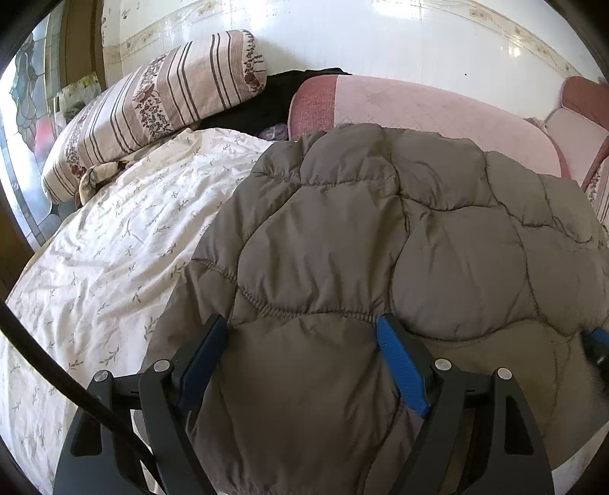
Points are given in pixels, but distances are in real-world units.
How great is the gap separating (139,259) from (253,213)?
0.19m

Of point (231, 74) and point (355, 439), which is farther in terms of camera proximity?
point (231, 74)

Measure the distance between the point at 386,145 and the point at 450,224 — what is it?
3.36 inches

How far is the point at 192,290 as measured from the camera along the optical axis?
0.13 m

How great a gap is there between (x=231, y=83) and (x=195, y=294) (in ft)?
1.58

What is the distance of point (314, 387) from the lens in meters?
0.09

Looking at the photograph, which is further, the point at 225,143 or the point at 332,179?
the point at 225,143

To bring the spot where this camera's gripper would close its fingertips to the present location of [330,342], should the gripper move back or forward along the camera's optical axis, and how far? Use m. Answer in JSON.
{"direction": "back", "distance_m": 0.028}

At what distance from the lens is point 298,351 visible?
0.10m

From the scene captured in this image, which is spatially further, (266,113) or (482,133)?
(266,113)

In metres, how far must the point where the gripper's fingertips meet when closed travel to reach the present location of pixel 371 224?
0.07

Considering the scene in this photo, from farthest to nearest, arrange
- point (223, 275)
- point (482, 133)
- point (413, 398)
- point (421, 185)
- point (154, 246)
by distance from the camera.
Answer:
point (482, 133)
point (154, 246)
point (421, 185)
point (223, 275)
point (413, 398)

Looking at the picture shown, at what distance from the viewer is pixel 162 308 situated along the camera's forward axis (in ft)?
0.61

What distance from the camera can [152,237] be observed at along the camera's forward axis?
0.27 meters

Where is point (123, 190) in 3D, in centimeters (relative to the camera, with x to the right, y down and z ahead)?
(-38.6, -13.9, 38.1)

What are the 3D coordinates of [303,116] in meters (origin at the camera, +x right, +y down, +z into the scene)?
(0.002, -0.288, 0.429)

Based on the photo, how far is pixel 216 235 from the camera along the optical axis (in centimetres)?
14.3

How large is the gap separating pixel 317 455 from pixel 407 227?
0.13 m

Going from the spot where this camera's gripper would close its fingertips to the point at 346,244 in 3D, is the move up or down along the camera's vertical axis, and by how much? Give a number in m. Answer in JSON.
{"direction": "up", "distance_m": 0.041}

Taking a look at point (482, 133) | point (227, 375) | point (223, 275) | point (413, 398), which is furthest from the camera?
point (482, 133)

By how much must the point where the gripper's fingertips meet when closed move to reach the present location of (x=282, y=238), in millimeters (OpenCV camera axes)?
(-11, -44, 4)

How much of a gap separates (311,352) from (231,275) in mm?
62

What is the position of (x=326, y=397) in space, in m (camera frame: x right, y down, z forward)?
(0.010, 0.061, 0.087)

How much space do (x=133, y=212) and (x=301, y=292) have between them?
372mm

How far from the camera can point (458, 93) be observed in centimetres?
47.8

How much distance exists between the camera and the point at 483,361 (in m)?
0.08

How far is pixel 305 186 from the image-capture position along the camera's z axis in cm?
16.6
